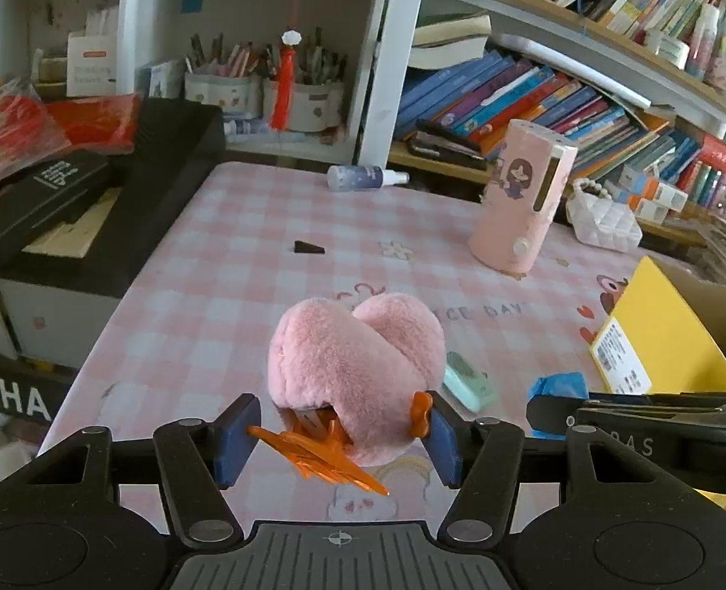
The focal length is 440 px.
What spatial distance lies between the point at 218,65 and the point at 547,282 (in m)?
0.64

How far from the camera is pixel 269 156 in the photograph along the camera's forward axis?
0.63 meters

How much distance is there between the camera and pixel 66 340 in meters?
0.92

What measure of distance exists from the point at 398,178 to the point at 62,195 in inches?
17.06

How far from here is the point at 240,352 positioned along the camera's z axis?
0.32m

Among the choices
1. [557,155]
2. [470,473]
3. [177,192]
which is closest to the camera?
[470,473]

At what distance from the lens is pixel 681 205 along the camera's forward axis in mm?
680

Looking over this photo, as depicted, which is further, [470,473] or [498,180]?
[498,180]

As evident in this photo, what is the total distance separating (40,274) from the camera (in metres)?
0.35

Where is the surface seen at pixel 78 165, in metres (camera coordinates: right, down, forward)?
(-0.297, -0.137, 0.381)

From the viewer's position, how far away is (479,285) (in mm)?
460

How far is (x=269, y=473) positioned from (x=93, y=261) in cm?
26.0

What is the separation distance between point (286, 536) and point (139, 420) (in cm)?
23.6

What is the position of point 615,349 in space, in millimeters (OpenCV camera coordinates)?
(237, 50, 364)

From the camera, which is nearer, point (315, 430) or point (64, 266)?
point (315, 430)

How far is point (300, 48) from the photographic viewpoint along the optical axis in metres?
0.72

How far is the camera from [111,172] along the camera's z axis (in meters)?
0.42

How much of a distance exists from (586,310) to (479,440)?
436mm

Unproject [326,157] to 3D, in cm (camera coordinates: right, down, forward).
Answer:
(-5.6, -21.9, 67.8)

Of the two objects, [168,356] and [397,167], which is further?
[397,167]

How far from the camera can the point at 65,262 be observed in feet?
1.14

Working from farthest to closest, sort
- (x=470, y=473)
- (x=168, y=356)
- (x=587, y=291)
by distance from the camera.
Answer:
(x=587, y=291) > (x=168, y=356) > (x=470, y=473)

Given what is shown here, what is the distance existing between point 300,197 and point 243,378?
0.30 meters
